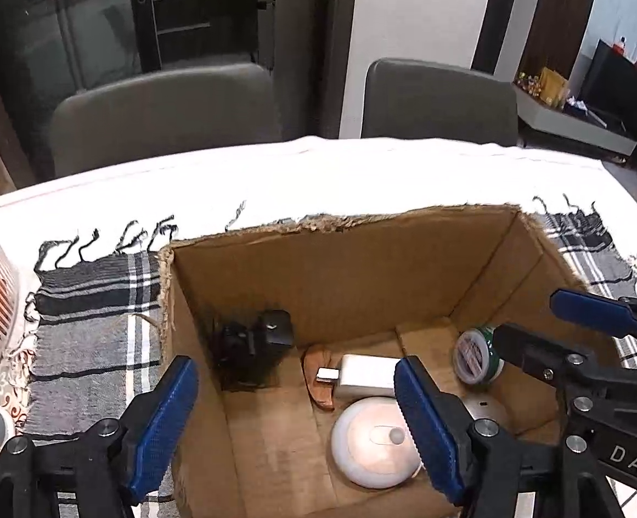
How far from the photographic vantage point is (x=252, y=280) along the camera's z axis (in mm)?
188

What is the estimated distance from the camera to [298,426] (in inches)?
9.04

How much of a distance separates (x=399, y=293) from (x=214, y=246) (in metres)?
0.143

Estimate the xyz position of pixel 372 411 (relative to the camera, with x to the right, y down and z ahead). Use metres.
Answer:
(0.040, 0.107, 0.219)

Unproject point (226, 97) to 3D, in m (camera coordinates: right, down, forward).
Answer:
(-0.129, -0.237, 0.439)

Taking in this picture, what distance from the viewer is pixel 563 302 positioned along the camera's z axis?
15.3 centimetres

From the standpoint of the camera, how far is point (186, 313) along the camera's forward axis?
0.163m

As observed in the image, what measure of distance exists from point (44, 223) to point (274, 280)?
1.281 ft

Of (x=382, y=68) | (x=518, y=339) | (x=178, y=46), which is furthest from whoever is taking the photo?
(x=178, y=46)

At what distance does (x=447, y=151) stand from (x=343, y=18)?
860mm

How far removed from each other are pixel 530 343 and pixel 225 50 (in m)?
3.226

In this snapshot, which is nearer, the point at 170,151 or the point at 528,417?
the point at 528,417

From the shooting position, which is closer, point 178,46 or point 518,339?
point 518,339

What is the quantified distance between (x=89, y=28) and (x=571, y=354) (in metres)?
1.512

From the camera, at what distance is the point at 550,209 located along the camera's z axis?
0.462 m

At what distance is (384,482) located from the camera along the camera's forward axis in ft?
0.626

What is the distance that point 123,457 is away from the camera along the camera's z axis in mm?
57

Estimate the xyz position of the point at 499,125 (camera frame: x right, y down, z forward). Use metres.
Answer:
(0.382, -0.281, 0.597)

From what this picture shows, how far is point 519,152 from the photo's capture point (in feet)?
1.865

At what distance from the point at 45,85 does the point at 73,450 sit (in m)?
1.582

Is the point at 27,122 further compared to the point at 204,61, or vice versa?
the point at 204,61

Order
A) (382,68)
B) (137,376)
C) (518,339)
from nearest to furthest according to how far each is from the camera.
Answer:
(518,339), (137,376), (382,68)

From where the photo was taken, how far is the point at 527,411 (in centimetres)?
21.1
